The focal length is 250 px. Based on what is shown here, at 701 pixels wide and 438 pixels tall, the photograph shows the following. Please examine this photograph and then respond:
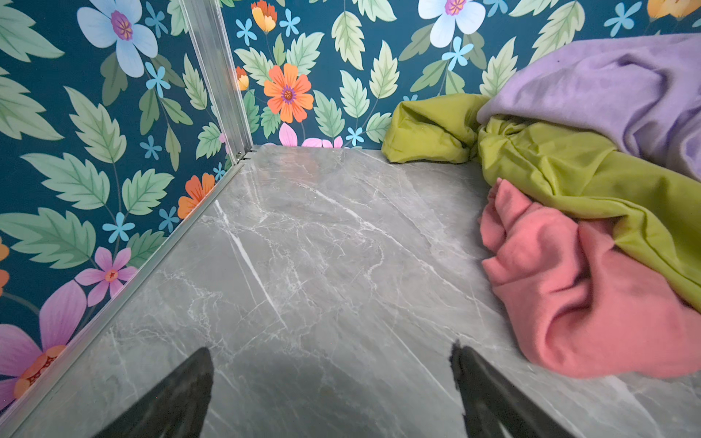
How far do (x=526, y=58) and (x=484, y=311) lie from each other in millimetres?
349

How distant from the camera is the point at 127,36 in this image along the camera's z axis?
281 mm

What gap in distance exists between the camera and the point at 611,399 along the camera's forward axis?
15.4 cm

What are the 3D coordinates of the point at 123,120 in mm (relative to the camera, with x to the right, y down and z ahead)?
(-249, -111, 284)

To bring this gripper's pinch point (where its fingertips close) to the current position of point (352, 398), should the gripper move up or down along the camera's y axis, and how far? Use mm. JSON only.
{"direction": "down", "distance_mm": 57}

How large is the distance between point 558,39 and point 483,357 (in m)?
0.399

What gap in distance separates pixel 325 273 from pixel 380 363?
0.283 ft

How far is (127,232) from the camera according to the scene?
0.974 feet

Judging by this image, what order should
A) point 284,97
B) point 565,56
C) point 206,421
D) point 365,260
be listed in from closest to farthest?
point 206,421 → point 365,260 → point 565,56 → point 284,97

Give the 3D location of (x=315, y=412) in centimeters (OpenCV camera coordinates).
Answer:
(-1.4, 11.3, 15.4)

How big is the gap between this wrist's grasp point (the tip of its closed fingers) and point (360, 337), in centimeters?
10.0

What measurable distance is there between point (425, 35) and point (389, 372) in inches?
15.62

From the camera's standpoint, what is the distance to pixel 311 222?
286mm

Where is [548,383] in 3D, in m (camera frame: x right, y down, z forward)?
(0.141, 0.101, 0.162)

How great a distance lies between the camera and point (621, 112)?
0.202 meters

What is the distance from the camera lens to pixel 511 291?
0.185 metres

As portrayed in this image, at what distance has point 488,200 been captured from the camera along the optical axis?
0.275 metres

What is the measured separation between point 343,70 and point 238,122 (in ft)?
0.701

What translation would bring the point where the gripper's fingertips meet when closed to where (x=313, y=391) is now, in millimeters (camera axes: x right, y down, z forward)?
(-15, 55, 69)

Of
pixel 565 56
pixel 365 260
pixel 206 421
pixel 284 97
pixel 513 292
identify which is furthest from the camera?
pixel 284 97

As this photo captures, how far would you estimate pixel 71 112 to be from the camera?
0.236 metres

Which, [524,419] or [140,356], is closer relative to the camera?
[524,419]

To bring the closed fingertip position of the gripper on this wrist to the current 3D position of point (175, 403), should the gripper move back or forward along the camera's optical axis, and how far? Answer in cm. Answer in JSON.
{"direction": "back", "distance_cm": 2.2}

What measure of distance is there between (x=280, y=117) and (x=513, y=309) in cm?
43.3

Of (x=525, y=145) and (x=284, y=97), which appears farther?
(x=284, y=97)

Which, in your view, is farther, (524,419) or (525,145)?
(525,145)

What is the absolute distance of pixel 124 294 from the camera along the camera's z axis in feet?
0.826
